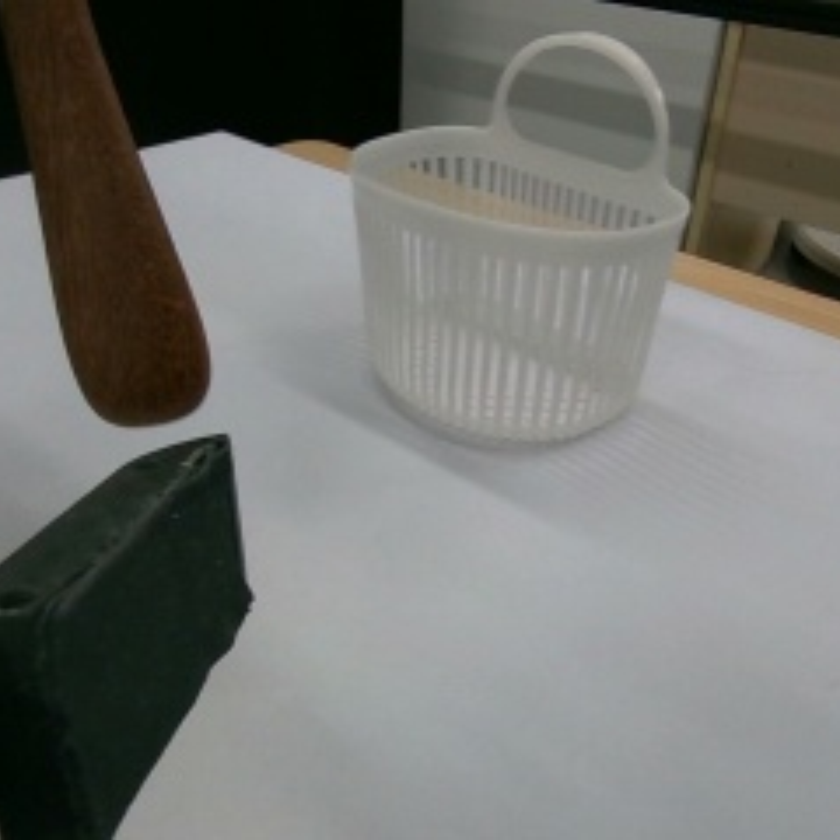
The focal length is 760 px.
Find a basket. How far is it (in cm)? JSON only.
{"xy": [519, 288], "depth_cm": 26.8}
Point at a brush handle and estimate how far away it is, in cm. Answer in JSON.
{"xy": [103, 229], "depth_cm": 16.4}
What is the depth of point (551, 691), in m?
0.218
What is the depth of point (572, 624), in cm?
23.8
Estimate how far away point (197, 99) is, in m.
1.167
